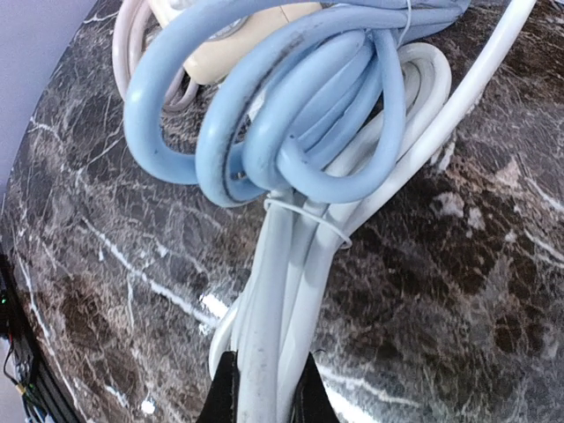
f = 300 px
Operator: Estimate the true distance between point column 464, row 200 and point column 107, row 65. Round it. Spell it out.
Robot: Thirty-three centimetres.
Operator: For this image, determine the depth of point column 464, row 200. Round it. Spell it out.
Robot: Twelve centimetres.
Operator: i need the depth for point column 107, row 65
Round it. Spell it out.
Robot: Twenty-five centimetres.
